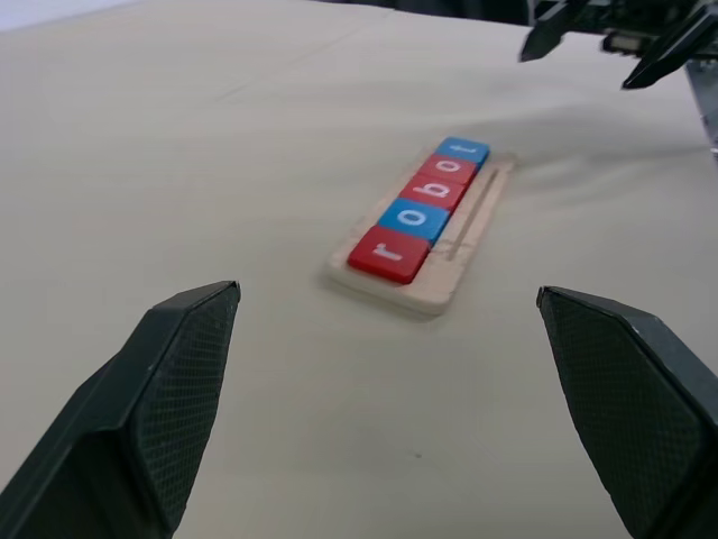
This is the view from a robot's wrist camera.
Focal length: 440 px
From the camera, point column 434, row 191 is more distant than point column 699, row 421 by 20 cm.
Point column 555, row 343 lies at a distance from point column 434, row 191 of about 18 cm.
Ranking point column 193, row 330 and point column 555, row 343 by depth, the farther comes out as point column 555, row 343.
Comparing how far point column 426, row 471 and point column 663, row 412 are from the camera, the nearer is point column 663, row 412.
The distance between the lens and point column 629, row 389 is 7 cm.
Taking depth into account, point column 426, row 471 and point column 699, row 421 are 9 cm apart.
